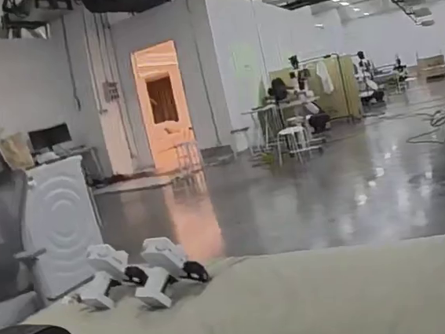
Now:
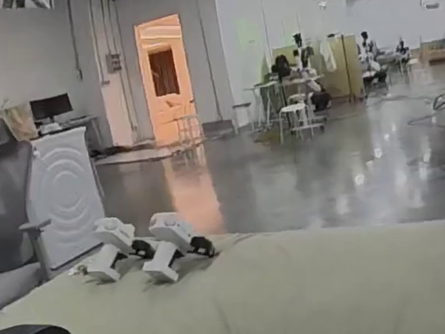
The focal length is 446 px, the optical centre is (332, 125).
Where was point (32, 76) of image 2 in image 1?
[30, 106]
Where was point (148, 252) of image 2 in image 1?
[141, 278]
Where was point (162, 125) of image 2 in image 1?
[161, 152]
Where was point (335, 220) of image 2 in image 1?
[338, 241]
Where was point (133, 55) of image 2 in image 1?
[130, 83]
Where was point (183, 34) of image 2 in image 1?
[179, 61]
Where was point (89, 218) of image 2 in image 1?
[86, 247]
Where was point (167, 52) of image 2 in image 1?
[164, 79]
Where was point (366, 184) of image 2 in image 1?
[369, 204]
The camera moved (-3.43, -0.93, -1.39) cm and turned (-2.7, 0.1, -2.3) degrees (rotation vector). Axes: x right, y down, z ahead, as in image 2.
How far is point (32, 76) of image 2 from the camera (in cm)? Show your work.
In image 1: (30, 106)
Lens distortion: too large to triangulate
Depth ≈ 658.8 cm
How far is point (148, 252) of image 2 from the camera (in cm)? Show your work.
In image 1: (141, 278)
Lens distortion: too large to triangulate
Depth ≈ 131.2 cm
